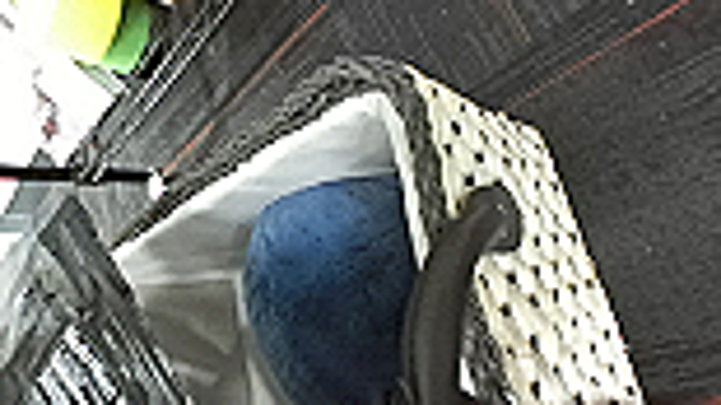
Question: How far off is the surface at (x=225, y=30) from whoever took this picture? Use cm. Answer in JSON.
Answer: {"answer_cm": 78}

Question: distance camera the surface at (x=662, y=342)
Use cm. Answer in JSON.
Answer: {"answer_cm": 38}

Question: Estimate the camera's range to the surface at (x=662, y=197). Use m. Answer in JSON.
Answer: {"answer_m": 0.38}

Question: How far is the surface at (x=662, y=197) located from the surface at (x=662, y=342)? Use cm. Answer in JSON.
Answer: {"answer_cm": 13}

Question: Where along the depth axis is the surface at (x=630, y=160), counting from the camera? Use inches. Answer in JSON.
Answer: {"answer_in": 15}

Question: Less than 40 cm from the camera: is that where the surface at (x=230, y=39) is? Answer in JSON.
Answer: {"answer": false}

